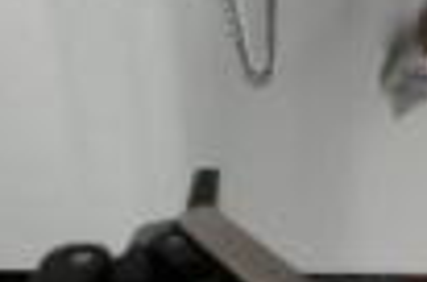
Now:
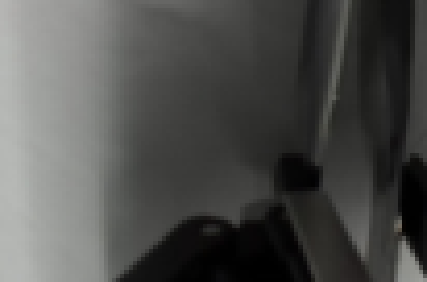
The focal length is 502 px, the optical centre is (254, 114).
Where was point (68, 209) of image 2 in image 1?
out of view
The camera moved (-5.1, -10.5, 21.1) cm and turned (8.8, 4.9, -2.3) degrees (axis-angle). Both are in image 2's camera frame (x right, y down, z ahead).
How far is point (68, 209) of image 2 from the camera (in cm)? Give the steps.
Same point in image 1: out of view, so can't triangulate
Estimated depth ≈ 16.6 cm
